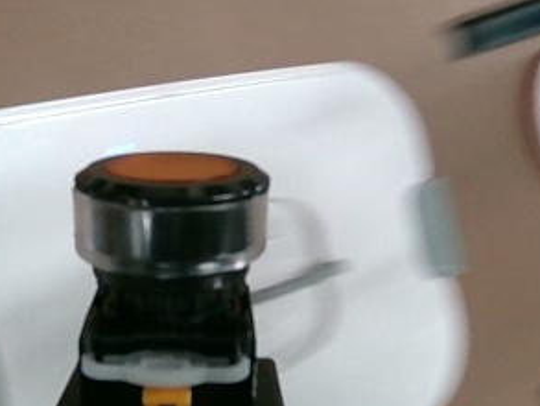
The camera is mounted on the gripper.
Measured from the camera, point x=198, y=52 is 567 millimetres away.
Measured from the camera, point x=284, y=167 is 421 millimetres away.
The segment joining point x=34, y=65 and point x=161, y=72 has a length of 100 millimetres.
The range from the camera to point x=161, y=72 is 547 millimetres.
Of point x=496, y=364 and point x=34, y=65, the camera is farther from point x=496, y=364.
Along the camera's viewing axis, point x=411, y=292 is 473 millimetres out.
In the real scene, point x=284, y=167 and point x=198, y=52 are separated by 189 millimetres, point to point.
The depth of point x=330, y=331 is 434 millimetres.
